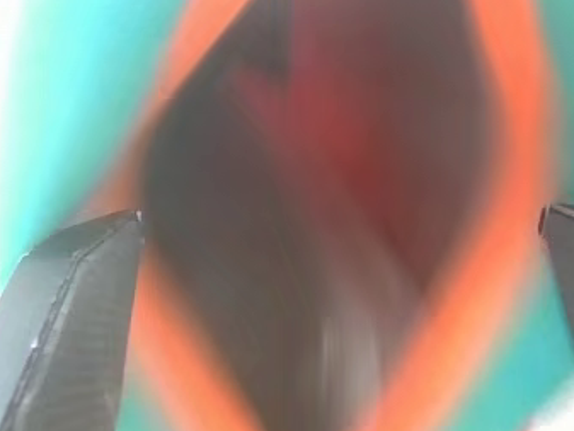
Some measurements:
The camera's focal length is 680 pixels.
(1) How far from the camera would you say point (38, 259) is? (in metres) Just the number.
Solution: 0.080
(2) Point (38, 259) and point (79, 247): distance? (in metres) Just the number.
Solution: 0.005
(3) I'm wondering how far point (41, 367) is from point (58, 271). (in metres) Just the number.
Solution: 0.014
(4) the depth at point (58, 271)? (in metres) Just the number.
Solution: 0.077
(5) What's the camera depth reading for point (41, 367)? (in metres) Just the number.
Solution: 0.067
